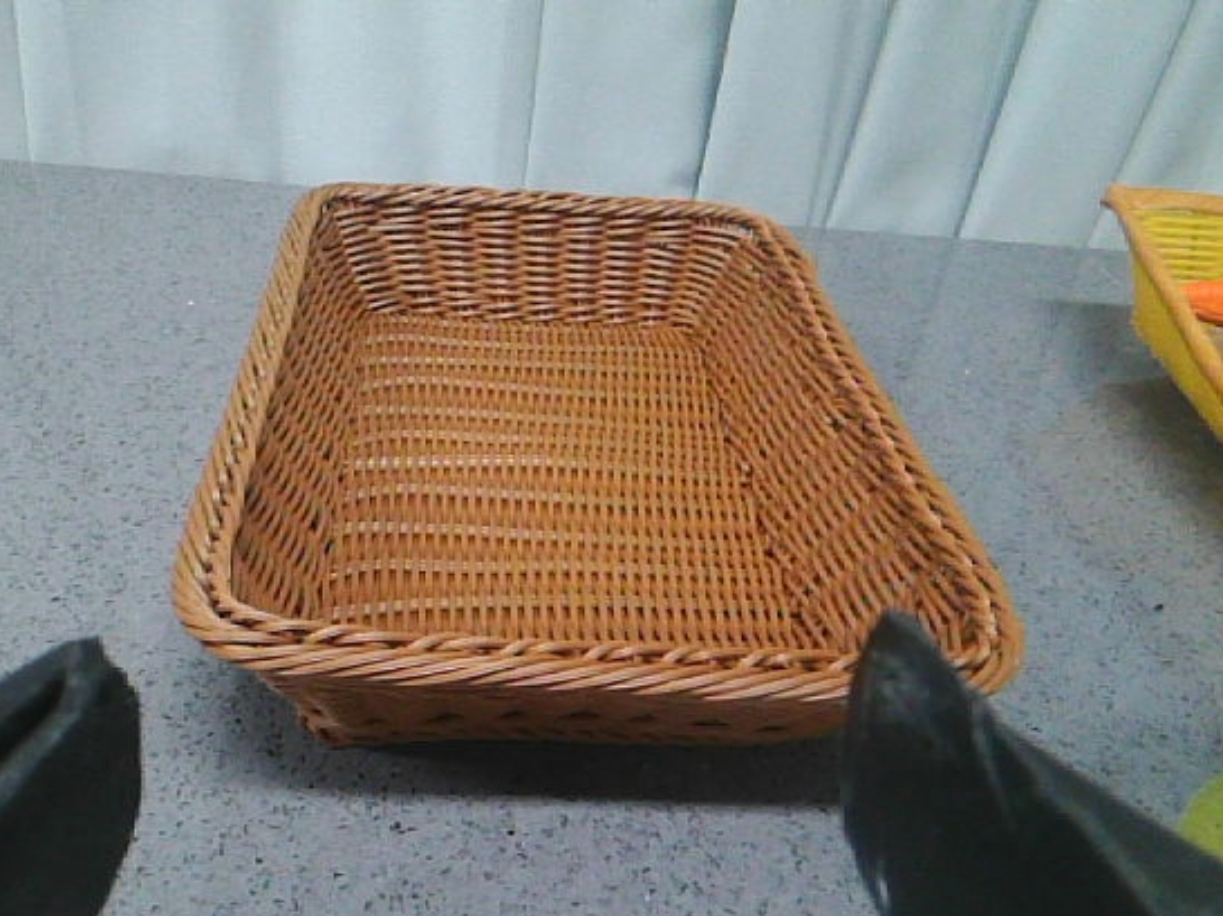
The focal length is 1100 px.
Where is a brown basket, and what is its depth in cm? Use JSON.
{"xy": [565, 469], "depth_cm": 46.0}
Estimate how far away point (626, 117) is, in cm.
70.1
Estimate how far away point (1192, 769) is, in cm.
37.0
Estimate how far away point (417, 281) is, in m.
0.56
